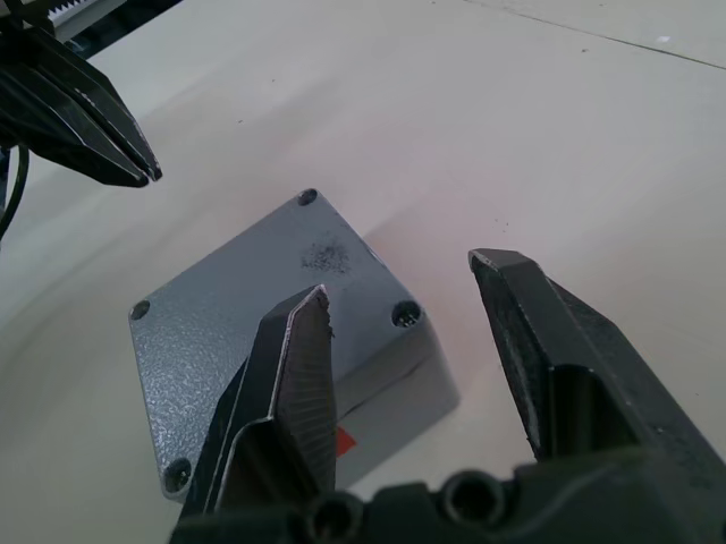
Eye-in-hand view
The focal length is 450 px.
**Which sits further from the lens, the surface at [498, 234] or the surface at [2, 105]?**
surface at [498, 234]

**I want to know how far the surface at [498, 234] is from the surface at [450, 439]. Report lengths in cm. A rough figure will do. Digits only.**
8

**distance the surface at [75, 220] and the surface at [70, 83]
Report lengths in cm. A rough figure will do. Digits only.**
16

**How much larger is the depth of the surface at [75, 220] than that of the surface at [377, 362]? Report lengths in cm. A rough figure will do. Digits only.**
17

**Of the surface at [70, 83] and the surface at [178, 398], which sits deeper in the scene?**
surface at [70, 83]

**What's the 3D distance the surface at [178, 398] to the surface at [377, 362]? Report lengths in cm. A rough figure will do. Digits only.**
5

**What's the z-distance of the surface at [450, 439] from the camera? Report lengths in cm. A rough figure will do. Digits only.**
13

